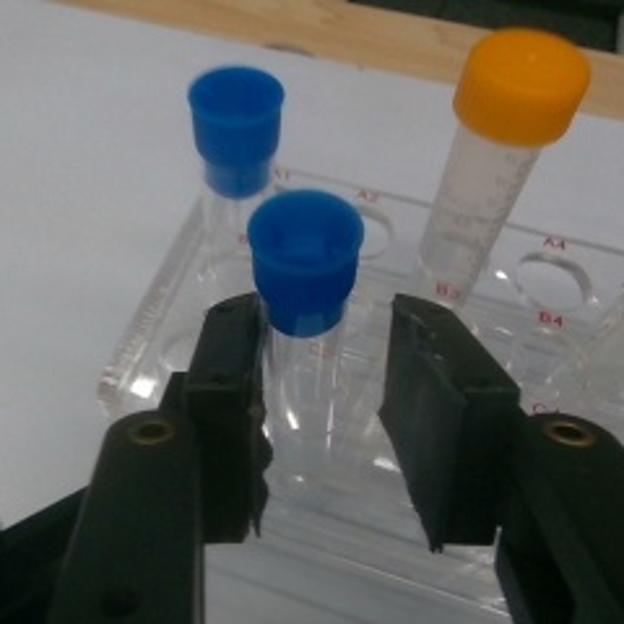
If the photo were rotated 180 degrees, would the orange-capped tube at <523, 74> be to the left or right of the blue cap at <305, 224>?
A) right B) left
Answer: B) left
Trading the positions of the blue cap at <305, 224> and the orange-capped tube, which of them, the orange-capped tube or the blue cap at <305, 224>, moves to the right?
A) the blue cap B) the orange-capped tube
Answer: A) the blue cap
After applying np.flipud to the image, which would appear higher, the orange-capped tube or the blue cap at <305, 224>?
A) the orange-capped tube B) the blue cap
Answer: B) the blue cap
